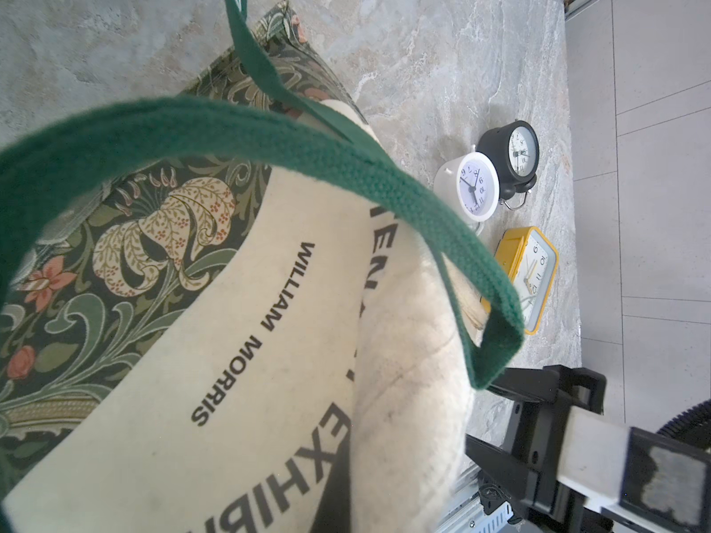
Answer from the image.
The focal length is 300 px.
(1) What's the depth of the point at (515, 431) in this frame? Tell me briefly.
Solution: 8.0 inches.
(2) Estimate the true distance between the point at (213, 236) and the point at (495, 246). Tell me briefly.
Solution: Close to 17.3 inches.
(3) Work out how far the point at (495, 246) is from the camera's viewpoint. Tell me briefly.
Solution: That's 19.3 inches.
